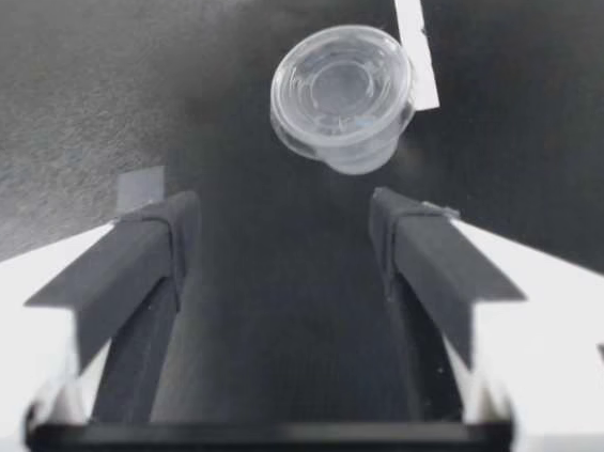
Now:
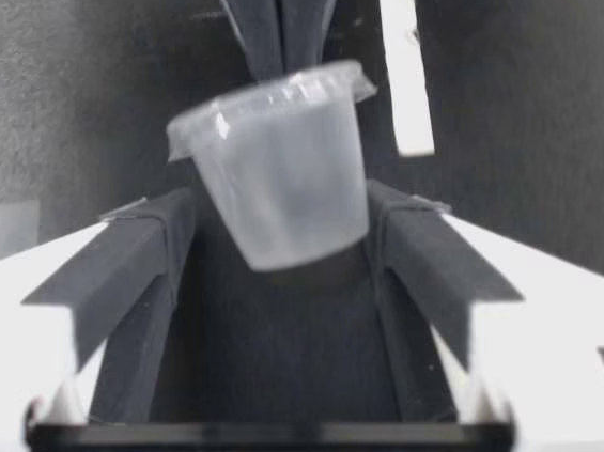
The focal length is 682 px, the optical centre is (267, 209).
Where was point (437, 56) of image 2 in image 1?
[440, 42]
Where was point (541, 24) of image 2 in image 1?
[514, 13]
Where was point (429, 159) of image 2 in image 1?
[436, 114]
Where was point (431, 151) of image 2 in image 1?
[437, 107]
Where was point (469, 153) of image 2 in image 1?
[465, 104]
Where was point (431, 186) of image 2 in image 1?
[438, 128]
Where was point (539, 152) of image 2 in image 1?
[515, 98]
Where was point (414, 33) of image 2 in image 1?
[422, 31]
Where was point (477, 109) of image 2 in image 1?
[469, 74]
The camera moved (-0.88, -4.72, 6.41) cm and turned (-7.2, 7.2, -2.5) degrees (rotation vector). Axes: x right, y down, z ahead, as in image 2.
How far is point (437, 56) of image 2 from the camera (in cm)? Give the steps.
Match in image 1: (440, 42)
Lens distortion: small
Corrected for the turn = (440, 42) rotated by (7.2, -7.2, 2.5) degrees = (365, -41)
Shift in y = -41 - 56 = -97 px
Pixels from centre = -41 - 209 = -250 px
Depth = (focal length * move down - pixels from centre * move ahead) / shift = (682 * (-4.72) - (-250) * 6.41) / (-97) = (-3219.04 - (-1602.5)) / (-97) = -1616.54 / (-97) = 16.7 cm
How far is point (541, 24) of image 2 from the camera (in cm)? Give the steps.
Match in image 1: (514, 13)
Lens distortion: small
Corrected for the turn = (514, 13) rotated by (7.2, -7.2, 2.5) degrees = (439, -65)
Shift in x = 439 - 541 = -102 px
Pixels from centre = 439 - 267 = 172 px
Depth = (focal length * move right - pixels from centre * move ahead) / shift = (682 * (-0.88) - 172 * 6.41) / (-102) = (-600.16 - 1102.52) / (-102) = -1702.68 / (-102) = 16.7 cm
